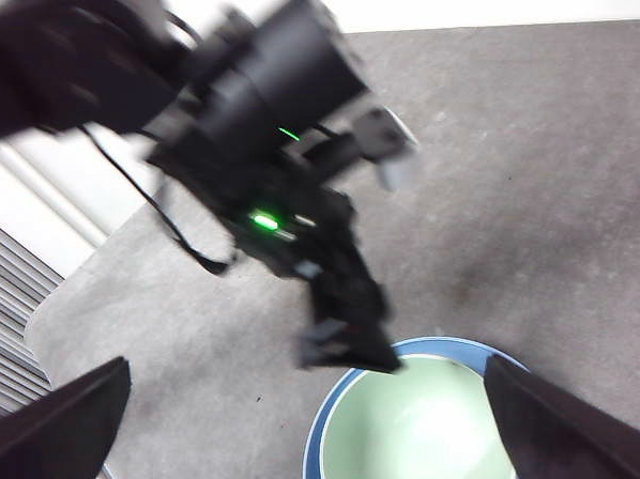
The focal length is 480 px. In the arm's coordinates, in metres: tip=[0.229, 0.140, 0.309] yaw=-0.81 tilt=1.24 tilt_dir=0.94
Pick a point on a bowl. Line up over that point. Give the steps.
Bowl: at (416, 438)
Going straight down, the gripper lands: below the picture
Offset right in the picture ≈ -0.038 m
Offset up in the picture ≈ 0.115 m
Picture right, in the arm's axes = (cos(yaw), sin(yaw)) = (cos(-0.81), sin(-0.81)) = (0.689, -0.724)
Picture up, in the arm's axes = (-sin(yaw), cos(yaw)) = (0.724, 0.689)
Move = offset right × picture right + offset up × picture up = -0.038 × (0.689, -0.724) + 0.115 × (0.724, 0.689) = (0.057, 0.107) m
New position = tip + move = (0.229, 0.140) + (0.057, 0.107) = (0.286, 0.247) m
Distance to move = √(0.057² + 0.107²) = 0.121 m
Lined up to begin with (within 0.02 m)? 0.121 ≥ 0.02, so no
